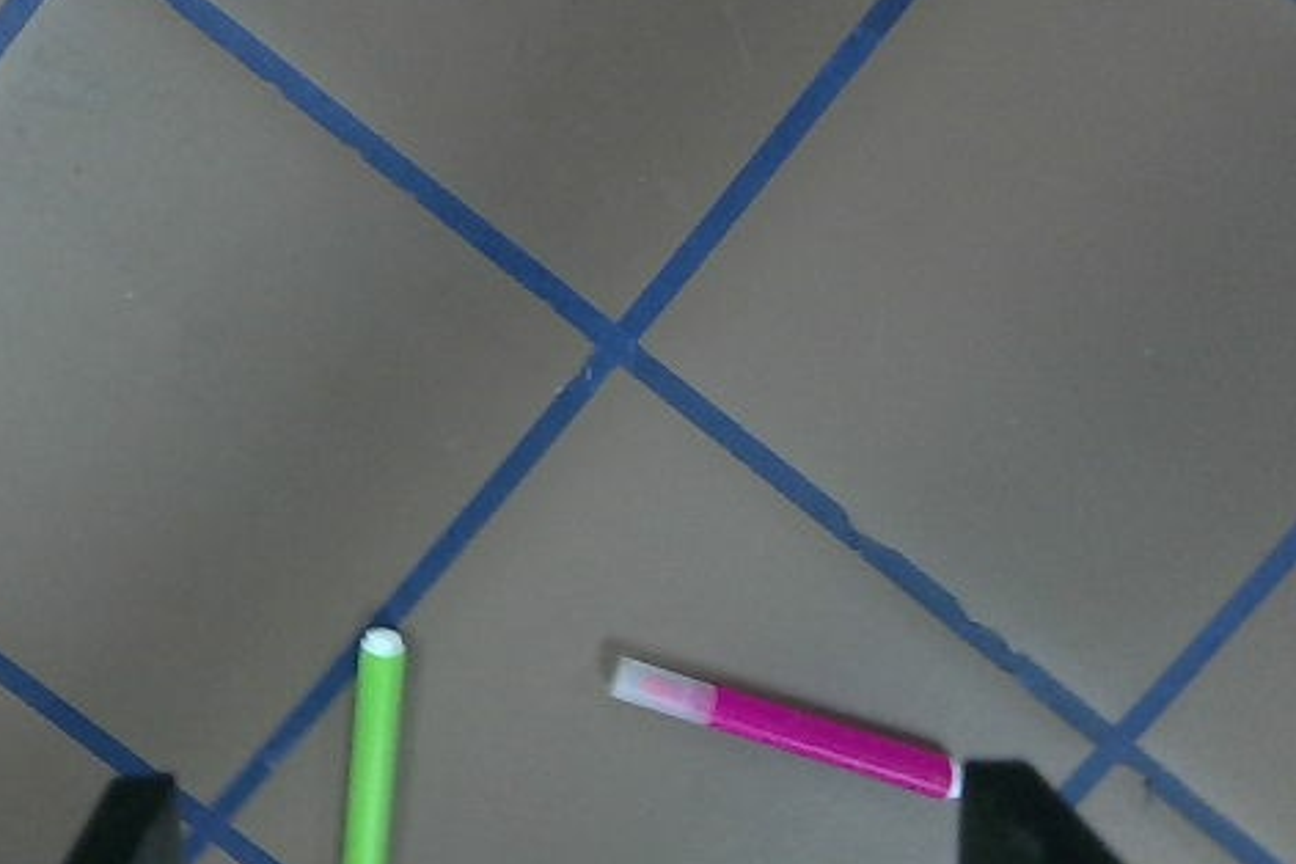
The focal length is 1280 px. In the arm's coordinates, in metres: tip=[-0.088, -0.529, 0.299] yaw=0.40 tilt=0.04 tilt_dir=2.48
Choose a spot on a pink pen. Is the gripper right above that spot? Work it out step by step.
Pink pen: pixel (752, 719)
Where the gripper would land: (520, 430)
Error right in the image ≈ 0.082 m
Error up in the image ≈ -0.106 m
Image right, in the arm's axes = (cos(yaw), sin(yaw)) = (cos(0.40), sin(0.40)) = (0.921, 0.389)
Image up, in the arm's axes = (-sin(yaw), cos(yaw)) = (-0.389, 0.921)
Move = error right × image right + error up × image up = 0.082 × (0.921, 0.389) + (-0.106) × (-0.389, 0.921) = (0.117, -0.066) m
New position = tip + move = (-0.088, -0.529) + (0.117, -0.066) = (0.029, -0.595) m
Distance to move = √(0.117² + (-0.066)²) = 0.134 m
Lined up (within 0.02 m)? 0.134 ≥ 0.02, so no
